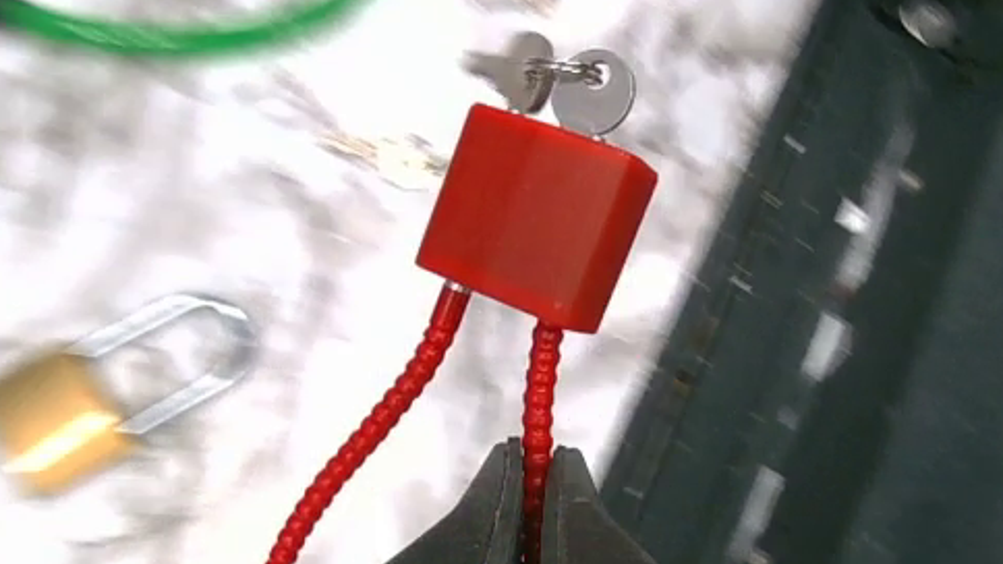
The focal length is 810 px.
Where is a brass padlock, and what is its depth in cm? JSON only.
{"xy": [61, 426], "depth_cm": 35.6}
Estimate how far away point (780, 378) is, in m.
0.462
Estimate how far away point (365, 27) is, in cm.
41.0
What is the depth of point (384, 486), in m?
0.406
